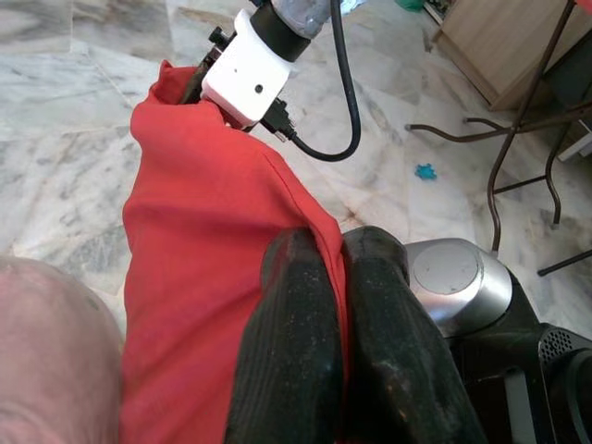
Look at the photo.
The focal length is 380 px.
the depth at the surface at [79, 165]? Reply in plain English. Answer: Depth: 0.94 m.
the depth at the surface at [69, 64]? Reply in plain English. Answer: Depth: 1.09 m.
the depth at the surface at [91, 380]? Reply in plain English. Answer: Depth: 0.52 m.
the depth at the surface at [15, 150]? Reply in plain English. Answer: Depth: 0.90 m.
the depth at the surface at [401, 278]? Reply in plain English. Answer: Depth: 0.07 m.
the depth at the surface at [428, 250]? Reply in plain English. Answer: Depth: 0.35 m.
Tell me if the surface at [95, 48] is nearer to the camera than 2 m. Write 1 for yes and 0 for no. Answer: 1
